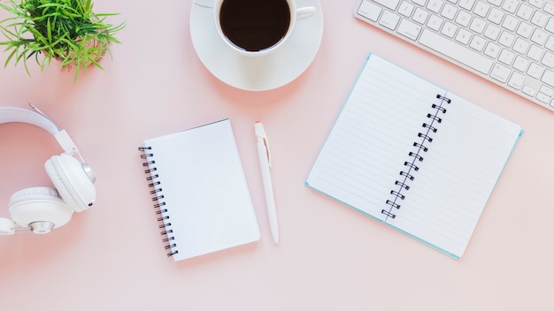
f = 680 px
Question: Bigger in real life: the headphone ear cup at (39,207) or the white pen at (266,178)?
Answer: white pen

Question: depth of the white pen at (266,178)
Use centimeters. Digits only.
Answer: 80.5

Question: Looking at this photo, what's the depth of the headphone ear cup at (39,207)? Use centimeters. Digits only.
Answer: 74.1

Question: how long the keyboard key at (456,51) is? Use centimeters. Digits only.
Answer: 9.1

